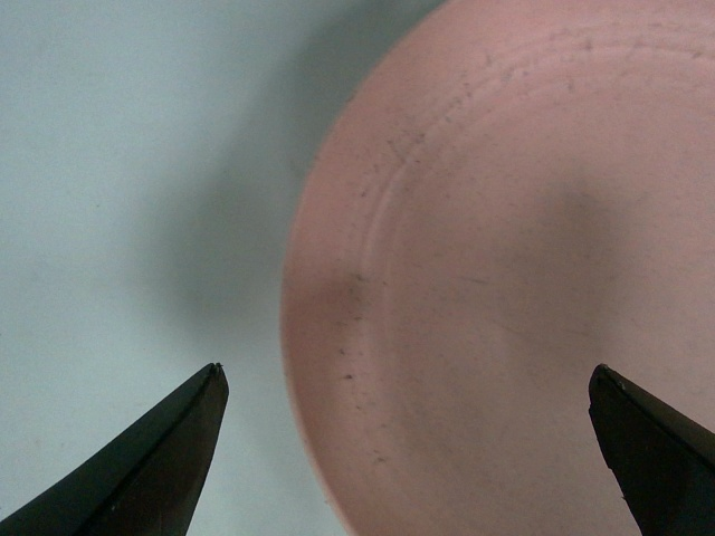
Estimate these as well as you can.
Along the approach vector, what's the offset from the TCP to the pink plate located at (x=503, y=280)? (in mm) 59 millimeters.
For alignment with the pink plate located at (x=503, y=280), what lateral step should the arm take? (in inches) Right 1.7 inches.
